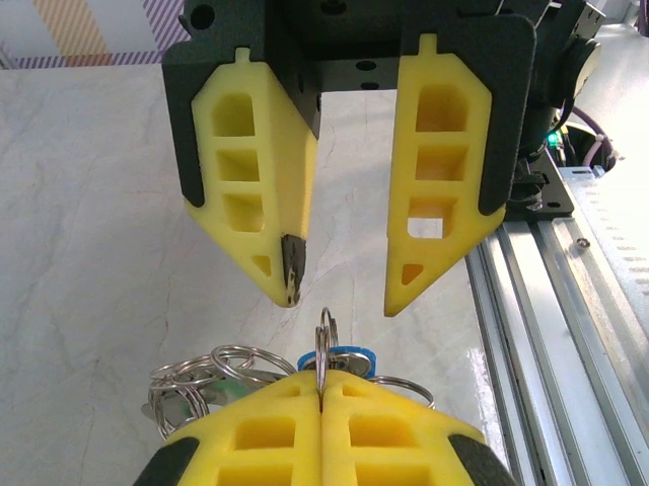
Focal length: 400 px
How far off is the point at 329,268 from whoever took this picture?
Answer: 33.1cm
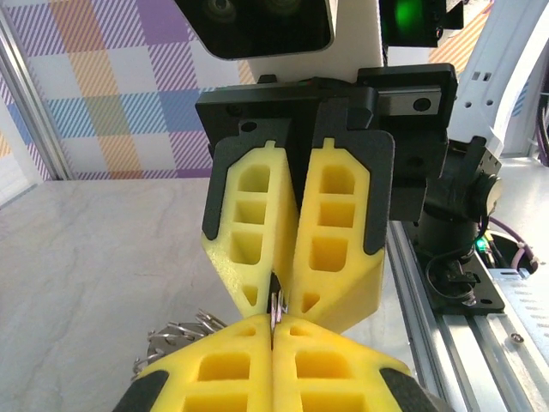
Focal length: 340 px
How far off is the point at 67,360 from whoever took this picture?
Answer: 33.7cm
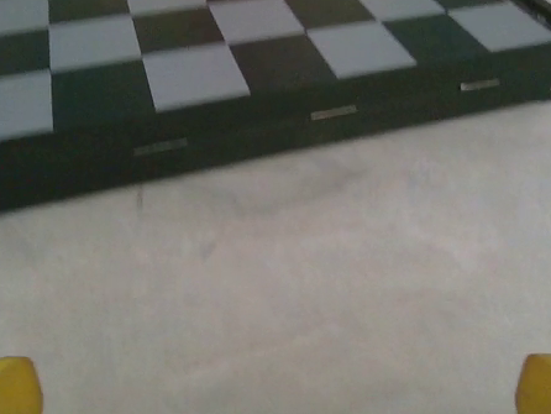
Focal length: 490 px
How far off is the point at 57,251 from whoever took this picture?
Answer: 19.6cm
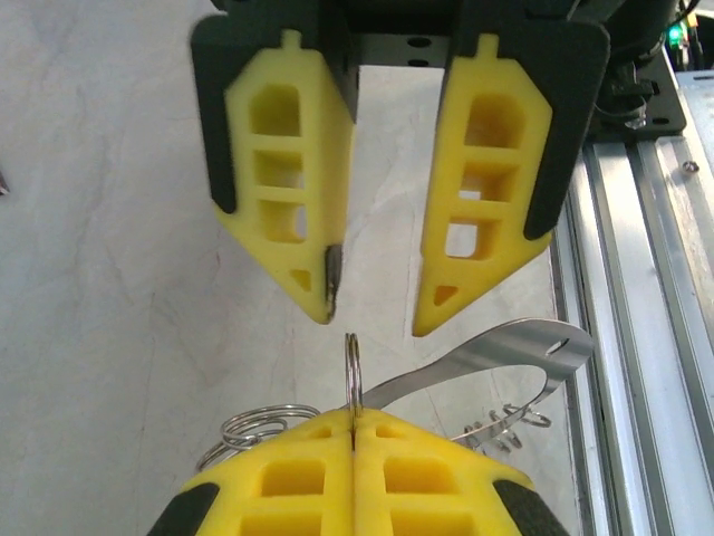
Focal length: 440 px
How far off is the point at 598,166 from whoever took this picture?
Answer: 31.6cm
